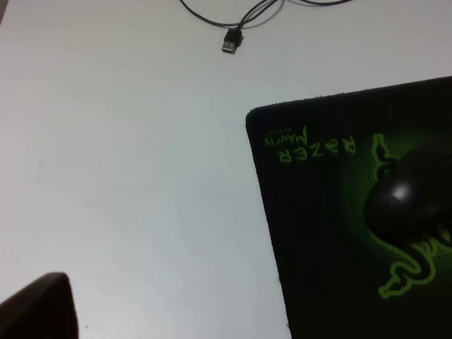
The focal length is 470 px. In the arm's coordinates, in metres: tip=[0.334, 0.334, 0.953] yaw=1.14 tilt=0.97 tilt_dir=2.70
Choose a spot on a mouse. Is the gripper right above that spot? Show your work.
Mouse: at (440, 182)
Going straight down, the gripper lands: below the image
Offset right in the image ≈ 0.145 m
Offset up in the image ≈ 0.154 m
Image right, in the arm's axes = (cos(yaw), sin(yaw)) = (cos(1.14), sin(1.14)) = (0.418, 0.909)
Image up, in the arm's axes = (-sin(yaw), cos(yaw)) = (-0.909, 0.418)
Move = offset right · image right + offset up · image up = 0.145 · (0.418, 0.909) + 0.154 · (-0.909, 0.418) = (-0.079, 0.196) m
New position = tip + move = (0.334, 0.334) + (-0.079, 0.196) = (0.255, 0.530) m
Distance to move = √((-0.079)² + 0.196²) = 0.211 m
Lined up (within 0.02 m)? 0.211 ≥ 0.02, so no
